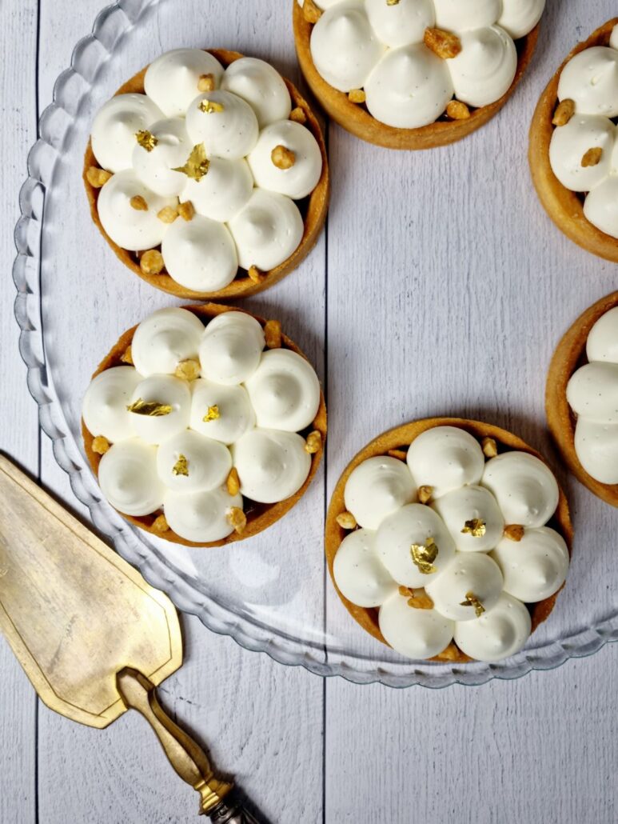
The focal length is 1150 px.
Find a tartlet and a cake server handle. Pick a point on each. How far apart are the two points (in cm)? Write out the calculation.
Tartlet: pixel (241, 278), depth: about 37.4 cm
Cake server handle: pixel (179, 748), depth: about 39.5 cm
Gap across the image: about 16.0 cm
Depth gap = 39.5 - 37.4 = 2.1 cm
Total distance = sqrt(gap across the image^2 + depth gap^2) = sqrt(16.0^2 + 2.1^2) = 16.1 cm
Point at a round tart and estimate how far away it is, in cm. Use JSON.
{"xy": [207, 174], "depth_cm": 35.8}
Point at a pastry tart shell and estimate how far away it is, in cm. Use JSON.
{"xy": [404, 442], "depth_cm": 37.5}
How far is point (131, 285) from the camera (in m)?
0.394
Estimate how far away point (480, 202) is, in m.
0.389
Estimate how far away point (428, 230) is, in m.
0.390
